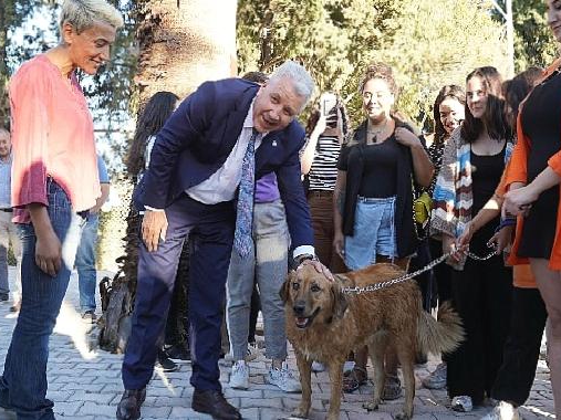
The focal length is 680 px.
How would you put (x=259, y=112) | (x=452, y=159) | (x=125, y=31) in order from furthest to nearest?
1. (x=125, y=31)
2. (x=452, y=159)
3. (x=259, y=112)

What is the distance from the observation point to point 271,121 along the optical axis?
3.84 m

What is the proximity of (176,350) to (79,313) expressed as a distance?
3.01 meters

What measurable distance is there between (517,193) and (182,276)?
11.6 feet

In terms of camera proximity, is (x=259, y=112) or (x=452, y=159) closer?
(x=259, y=112)

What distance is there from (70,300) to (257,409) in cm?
621

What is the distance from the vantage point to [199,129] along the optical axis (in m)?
3.88

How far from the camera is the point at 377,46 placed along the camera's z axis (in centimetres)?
1699

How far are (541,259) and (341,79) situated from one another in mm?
13708

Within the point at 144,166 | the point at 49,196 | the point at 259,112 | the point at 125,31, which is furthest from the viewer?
the point at 125,31

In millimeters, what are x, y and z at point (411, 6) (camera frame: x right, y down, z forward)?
(3161, -4944, 16595)

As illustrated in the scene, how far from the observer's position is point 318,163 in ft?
19.0

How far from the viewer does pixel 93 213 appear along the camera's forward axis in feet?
24.9

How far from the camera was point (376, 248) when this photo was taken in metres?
5.07

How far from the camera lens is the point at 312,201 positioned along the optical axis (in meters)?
5.77

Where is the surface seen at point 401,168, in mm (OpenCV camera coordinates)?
(859, -296, 4880)

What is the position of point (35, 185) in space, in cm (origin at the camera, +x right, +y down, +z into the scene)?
(-108, -11, 300)

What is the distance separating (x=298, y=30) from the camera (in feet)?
53.3

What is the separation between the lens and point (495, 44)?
20628 millimetres

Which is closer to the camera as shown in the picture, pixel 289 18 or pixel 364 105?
pixel 364 105

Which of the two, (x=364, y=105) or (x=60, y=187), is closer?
(x=60, y=187)

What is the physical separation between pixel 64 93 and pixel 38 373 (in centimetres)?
134

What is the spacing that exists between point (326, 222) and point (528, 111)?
2659 mm
